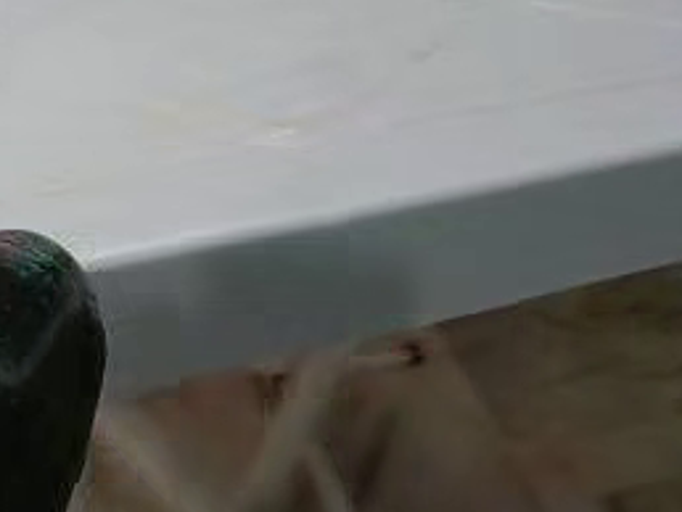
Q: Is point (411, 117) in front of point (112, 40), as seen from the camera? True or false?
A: True.
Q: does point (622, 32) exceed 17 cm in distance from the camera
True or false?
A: True.
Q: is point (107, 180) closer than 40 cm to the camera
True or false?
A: True.
